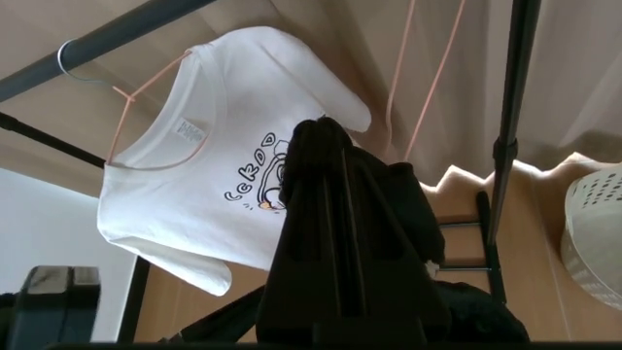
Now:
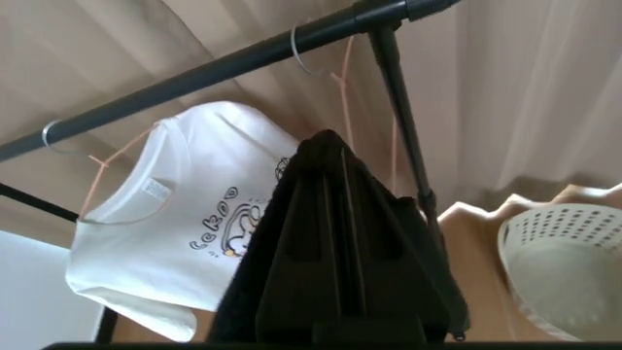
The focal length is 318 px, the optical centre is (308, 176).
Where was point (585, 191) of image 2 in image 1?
out of view
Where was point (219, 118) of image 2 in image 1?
[258, 47]
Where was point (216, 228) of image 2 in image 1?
[252, 179]
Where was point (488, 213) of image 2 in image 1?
[542, 172]
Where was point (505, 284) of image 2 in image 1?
[558, 251]
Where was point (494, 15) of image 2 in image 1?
out of view
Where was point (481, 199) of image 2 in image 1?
[537, 156]
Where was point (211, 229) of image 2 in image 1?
[247, 179]
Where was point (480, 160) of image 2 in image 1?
[547, 111]
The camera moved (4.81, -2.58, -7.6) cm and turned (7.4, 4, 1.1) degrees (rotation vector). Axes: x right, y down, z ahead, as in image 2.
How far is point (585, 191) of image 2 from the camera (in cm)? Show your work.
Match in image 1: out of view, so can't triangulate
Depth by eye: about 115.8 cm
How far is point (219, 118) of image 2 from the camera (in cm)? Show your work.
Match in image 1: (258, 47)
Lens distortion: small
Without the rotation = (258, 47) rotated by (-7.4, -4, -1.1) degrees = (236, 92)
Parallax in y = 92 - 118 = -26 px
Pixels from centre = 92 - 176 = -84 px
Depth = (focal length * move down - pixels from centre * move ahead) / parallax = (318 * (-2.58) - (-84) * (-7.6)) / (-26) = (-820.44 - 638.4) / (-26) = -1458.84 / (-26) = 56.1 cm
